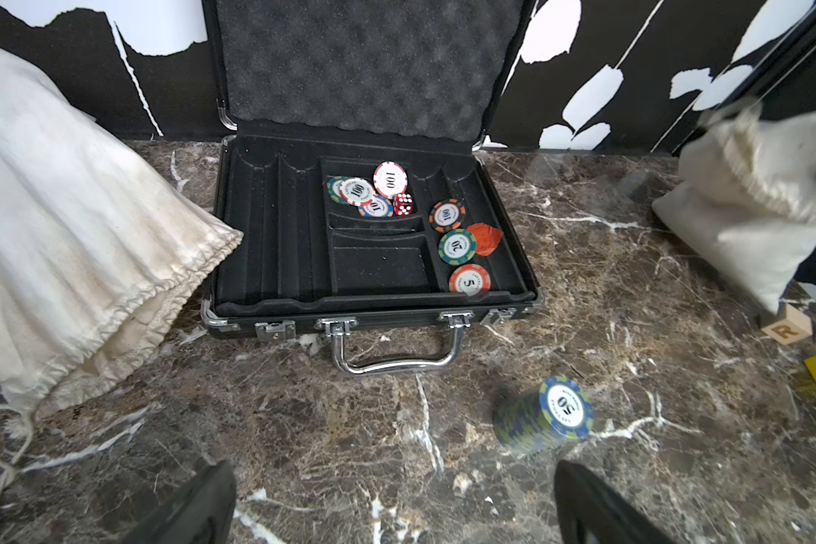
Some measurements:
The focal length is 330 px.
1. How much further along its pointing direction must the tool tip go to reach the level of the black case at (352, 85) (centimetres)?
About 33.3 centimetres.
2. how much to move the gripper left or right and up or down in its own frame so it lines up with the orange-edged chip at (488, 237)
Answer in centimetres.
You'd move 10.8 centimetres right and 3.2 centimetres down.
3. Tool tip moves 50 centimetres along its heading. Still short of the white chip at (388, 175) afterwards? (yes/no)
no
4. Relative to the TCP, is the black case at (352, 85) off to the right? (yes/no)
no
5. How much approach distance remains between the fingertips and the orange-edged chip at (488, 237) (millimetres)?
298 millimetres.
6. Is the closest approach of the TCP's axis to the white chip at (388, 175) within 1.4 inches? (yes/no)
yes
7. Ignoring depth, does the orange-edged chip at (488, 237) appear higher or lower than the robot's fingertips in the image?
The orange-edged chip at (488, 237) is higher in the image.
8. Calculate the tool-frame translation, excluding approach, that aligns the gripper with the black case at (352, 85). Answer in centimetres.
Move the gripper 4.0 centimetres left and 10.8 centimetres up.
